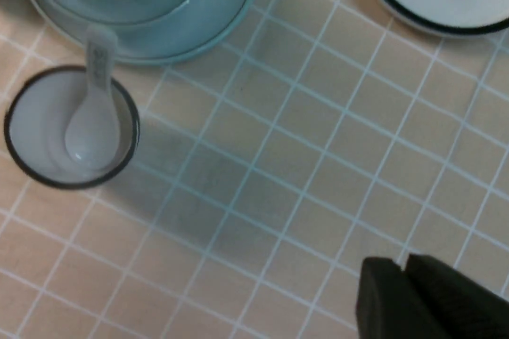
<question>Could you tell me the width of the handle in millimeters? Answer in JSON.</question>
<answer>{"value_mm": 15}</answer>
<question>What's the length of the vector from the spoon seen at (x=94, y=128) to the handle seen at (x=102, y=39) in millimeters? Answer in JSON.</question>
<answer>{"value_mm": 89}</answer>
